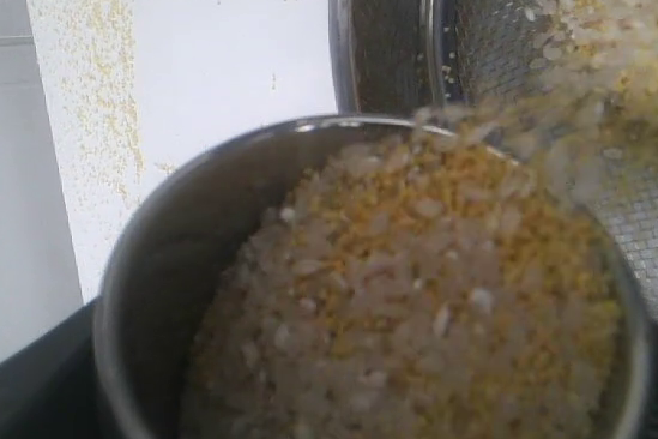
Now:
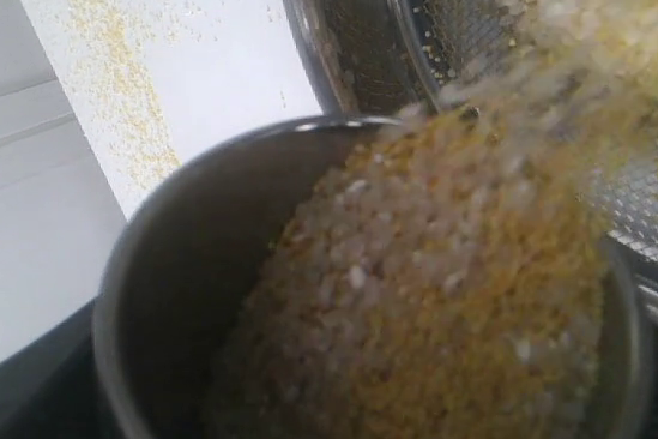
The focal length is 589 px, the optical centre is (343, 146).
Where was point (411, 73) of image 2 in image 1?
[424, 88]
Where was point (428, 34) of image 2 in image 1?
[452, 55]
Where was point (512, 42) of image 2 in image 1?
[537, 84]
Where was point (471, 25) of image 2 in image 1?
[498, 59]
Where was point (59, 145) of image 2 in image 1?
out of view
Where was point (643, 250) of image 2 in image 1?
hidden
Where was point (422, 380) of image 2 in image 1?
on the gripper
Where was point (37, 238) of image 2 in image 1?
out of view
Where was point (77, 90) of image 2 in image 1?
[44, 15]
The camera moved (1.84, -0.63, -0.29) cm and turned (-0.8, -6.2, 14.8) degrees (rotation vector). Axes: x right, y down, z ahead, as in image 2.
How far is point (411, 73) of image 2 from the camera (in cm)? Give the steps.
In image 1: (424, 88)
Lens distortion: small
Without the rotation = (424, 88) rotated by (0.8, 6.2, -14.8) degrees = (471, 51)
Disparity in x = 471 − 411 = 60 px
Pixels from centre = 471 − 343 = 128 px
Depth = (focal length × move right − pixels from centre × move ahead) ÷ disparity = (589 × 1.84 − 128 × (-0.29)) ÷ 60 = (1083.76 − (-37.12)) ÷ 60 = 1120.88 ÷ 60 = 18.7 cm
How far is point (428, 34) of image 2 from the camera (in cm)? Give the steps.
In image 1: (452, 55)
Lens distortion: small
Without the rotation = (452, 55) rotated by (0.8, 6.2, -14.8) degrees = (490, 11)
Disparity in x = 490 − 428 = 62 px
Pixels from centre = 490 − 343 = 147 px
Depth = (focal length × move right − pixels from centre × move ahead) ÷ disparity = (589 × 1.84 − 147 × (-0.29)) ÷ 62 = (1083.76 − (-42.63)) ÷ 62 = 1126.39 ÷ 62 = 18.2 cm
